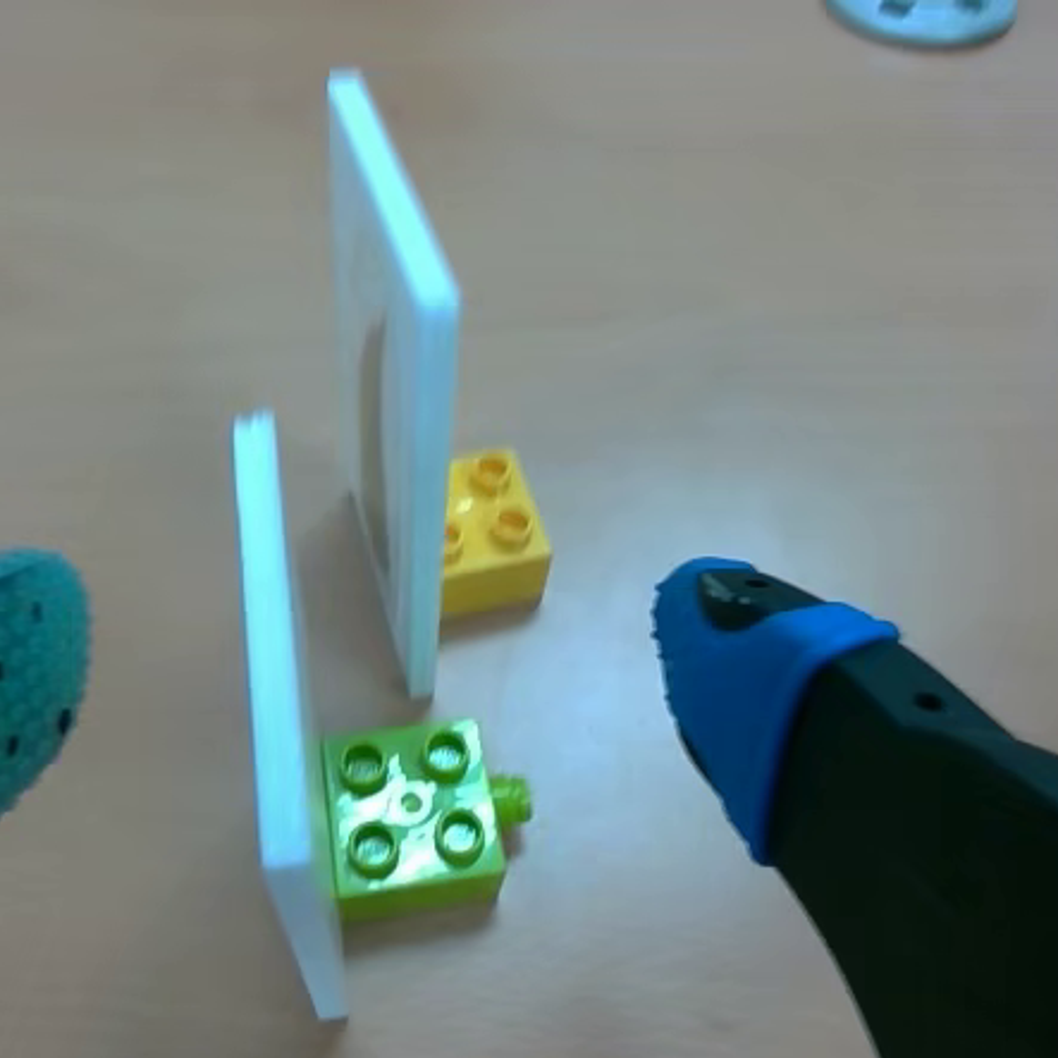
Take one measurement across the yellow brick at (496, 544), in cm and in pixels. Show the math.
Physical size ≈ 3.8 cm
Edges: (496, 450), (496, 607)
Apparent size = 607 - 450 = 157 px
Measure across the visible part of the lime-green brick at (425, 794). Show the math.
Physical size ≈ 3.5 cm
Edges: (418, 728), (438, 906)
Apparent size = √((438 - 418)² + (906 - 728)²) = 179 px
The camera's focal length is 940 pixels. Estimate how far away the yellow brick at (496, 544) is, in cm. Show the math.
Depth = focal length × physical size / apparent size = 940 × 3.8 / 157 = 22.8 cm
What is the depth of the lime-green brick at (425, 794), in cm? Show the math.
Depth = focal length × physical size / apparent size = 940 × 3.5 / 179 = 18.4 cm
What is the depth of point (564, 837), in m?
0.208
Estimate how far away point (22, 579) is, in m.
0.116
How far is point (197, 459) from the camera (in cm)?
26.2
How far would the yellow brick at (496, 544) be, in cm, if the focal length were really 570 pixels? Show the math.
Depth = focal length × physical size / apparent size = 570 × 3.8 / 157 = 13.8 cm
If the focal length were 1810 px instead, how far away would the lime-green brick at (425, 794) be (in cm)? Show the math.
Depth = focal length × physical size / apparent size = 1810 × 3.5 / 179 = 35.4 cm
